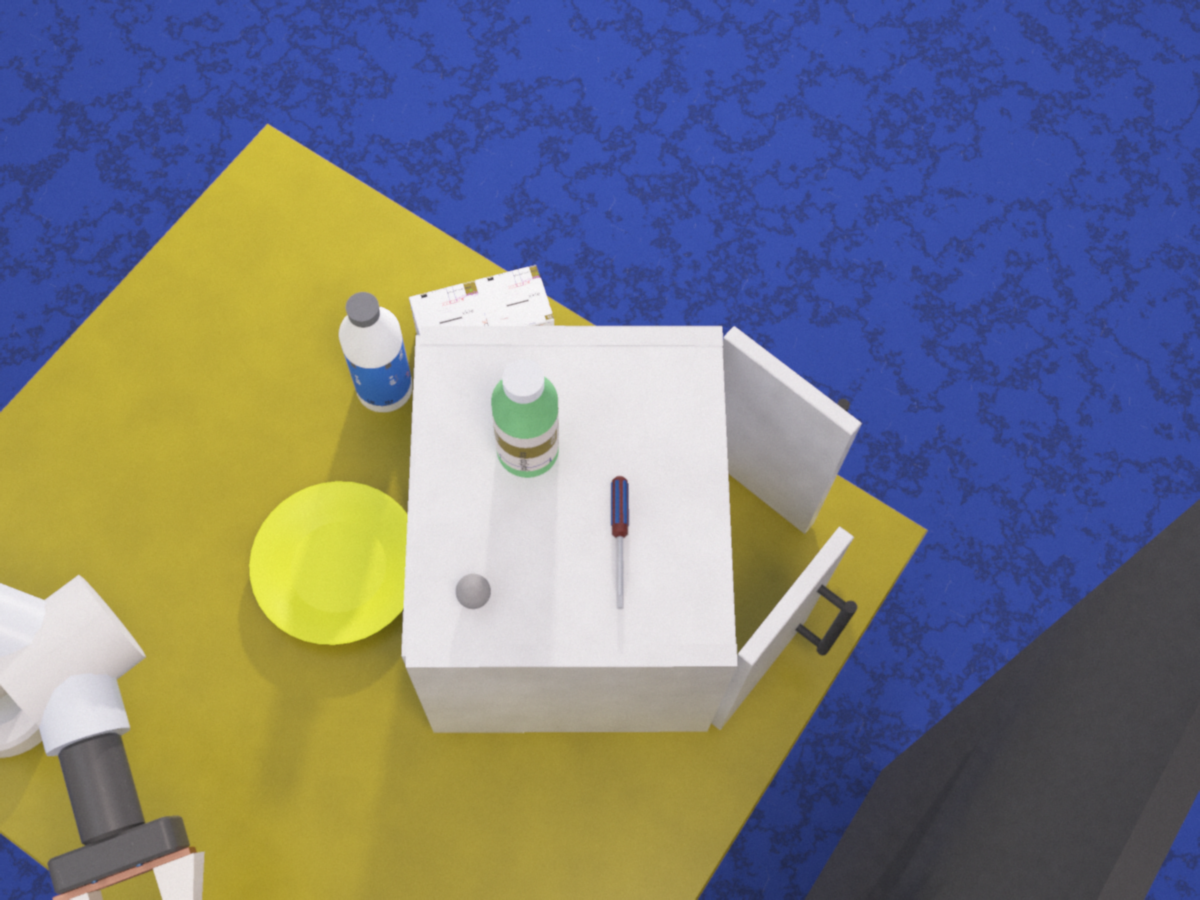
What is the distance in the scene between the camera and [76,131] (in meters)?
2.63

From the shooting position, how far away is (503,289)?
56.06 inches

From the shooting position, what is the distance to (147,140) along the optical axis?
2.63 m

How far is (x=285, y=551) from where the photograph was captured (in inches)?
54.52

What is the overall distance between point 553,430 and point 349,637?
36.7 centimetres

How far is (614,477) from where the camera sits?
1.15 meters

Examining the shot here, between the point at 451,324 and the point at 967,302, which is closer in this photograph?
the point at 451,324

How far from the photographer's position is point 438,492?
1150 millimetres

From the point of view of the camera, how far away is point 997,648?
7.555 feet

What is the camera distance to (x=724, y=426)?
117.8cm

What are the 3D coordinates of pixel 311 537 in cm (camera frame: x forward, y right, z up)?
(139.5, -28.0, -8.5)

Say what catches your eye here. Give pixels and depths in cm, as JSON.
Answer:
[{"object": "plate", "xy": [332, 563], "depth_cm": 138.5}, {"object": "screwdriver", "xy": [619, 530], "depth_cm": 112.7}]

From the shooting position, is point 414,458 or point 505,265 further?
point 505,265

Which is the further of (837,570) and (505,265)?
(505,265)

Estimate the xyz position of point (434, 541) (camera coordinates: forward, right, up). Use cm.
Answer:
(113.5, -13.1, -7.2)

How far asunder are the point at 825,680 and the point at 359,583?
45.3 cm

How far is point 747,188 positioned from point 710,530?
1583 mm

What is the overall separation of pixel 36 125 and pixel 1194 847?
232.6cm
